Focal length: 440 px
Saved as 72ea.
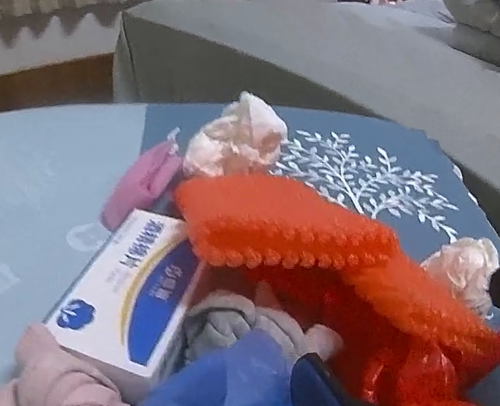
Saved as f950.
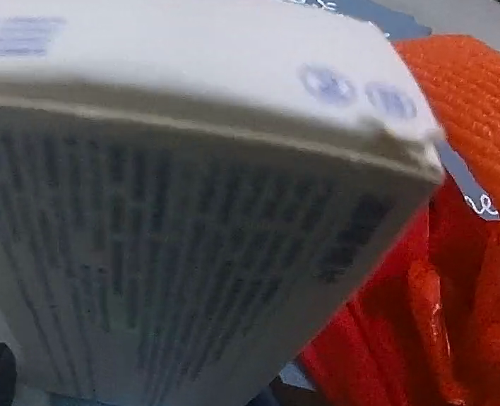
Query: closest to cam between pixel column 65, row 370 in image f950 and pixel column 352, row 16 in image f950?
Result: pixel column 65, row 370 in image f950
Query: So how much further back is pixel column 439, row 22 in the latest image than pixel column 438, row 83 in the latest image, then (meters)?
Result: 0.5
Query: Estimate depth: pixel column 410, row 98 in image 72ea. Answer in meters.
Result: 0.8
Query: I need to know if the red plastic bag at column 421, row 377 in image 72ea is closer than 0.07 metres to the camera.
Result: No.
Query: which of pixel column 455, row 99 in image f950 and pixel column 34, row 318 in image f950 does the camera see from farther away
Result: pixel column 455, row 99 in image f950
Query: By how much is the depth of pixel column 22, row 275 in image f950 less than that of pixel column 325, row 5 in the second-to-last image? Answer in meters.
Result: 1.8
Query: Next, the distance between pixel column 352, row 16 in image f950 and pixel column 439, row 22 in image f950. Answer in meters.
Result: 0.4
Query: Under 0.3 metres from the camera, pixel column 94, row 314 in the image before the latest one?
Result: Yes.
